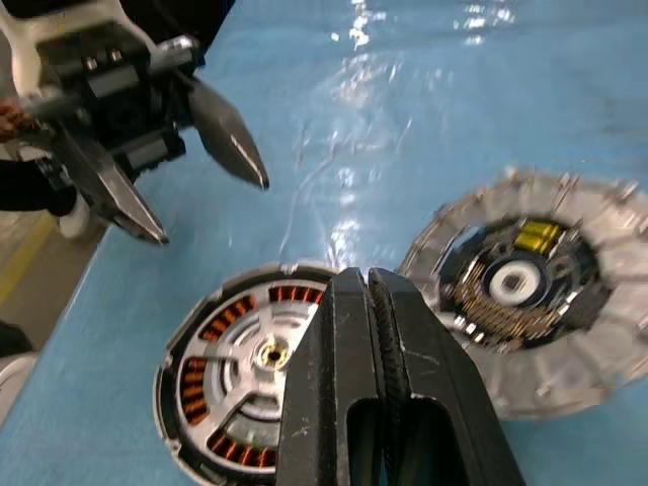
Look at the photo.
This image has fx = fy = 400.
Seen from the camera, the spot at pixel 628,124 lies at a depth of 28.7 centimetres.
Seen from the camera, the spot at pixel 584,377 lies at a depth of 11.2 centimetres.
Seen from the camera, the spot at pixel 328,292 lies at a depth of 8.5 centimetres.
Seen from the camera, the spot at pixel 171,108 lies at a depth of 18.7 centimetres.
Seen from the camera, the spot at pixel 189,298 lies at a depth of 22.4 centimetres.
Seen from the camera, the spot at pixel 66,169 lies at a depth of 15.7 centimetres.
